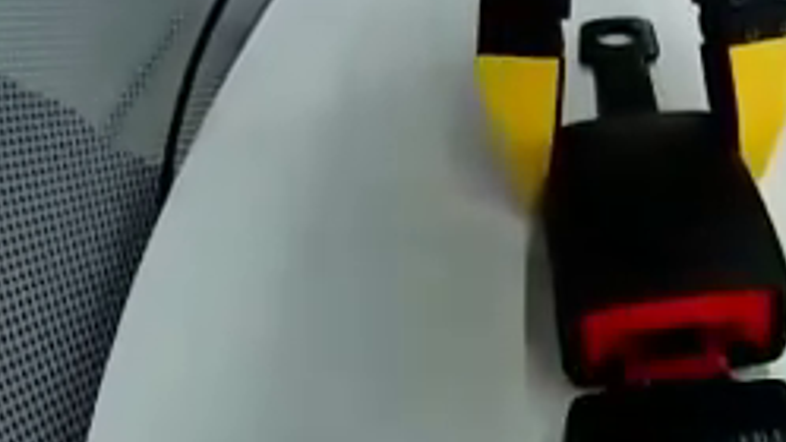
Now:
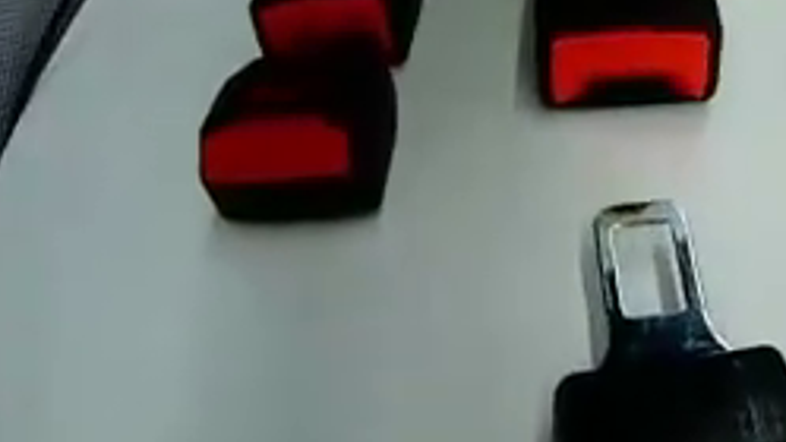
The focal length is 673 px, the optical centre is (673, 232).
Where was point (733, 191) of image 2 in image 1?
out of view
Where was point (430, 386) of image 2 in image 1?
out of view
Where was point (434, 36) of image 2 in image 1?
hidden
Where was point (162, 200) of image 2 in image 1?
out of view
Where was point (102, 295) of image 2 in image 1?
out of view
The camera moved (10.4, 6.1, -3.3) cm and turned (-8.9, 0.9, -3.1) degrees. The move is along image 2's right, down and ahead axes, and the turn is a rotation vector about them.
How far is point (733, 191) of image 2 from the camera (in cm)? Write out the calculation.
Match in image 1: out of view, so can't triangulate
Depth by eye ≈ 18.2 cm
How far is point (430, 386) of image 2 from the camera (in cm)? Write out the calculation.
Match in image 1: out of view, so can't triangulate
Depth by eye ≈ 14.4 cm
